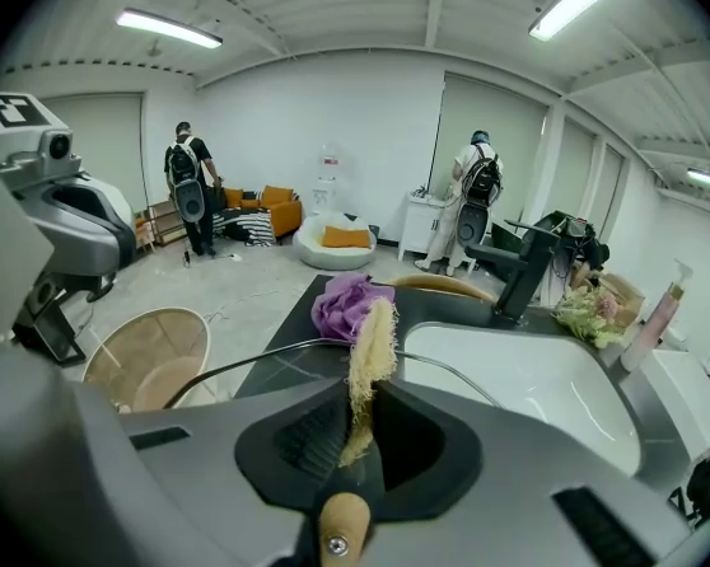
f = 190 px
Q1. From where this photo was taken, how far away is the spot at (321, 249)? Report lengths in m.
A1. 1.998 metres

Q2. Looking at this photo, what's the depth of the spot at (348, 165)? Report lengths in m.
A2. 2.386 metres

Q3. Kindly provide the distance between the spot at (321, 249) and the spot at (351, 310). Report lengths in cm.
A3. 182.3 centimetres

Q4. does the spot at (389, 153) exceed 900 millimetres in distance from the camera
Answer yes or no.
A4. yes

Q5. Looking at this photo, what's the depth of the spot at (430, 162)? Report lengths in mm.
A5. 2113 millimetres

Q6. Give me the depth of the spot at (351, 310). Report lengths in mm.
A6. 253 millimetres

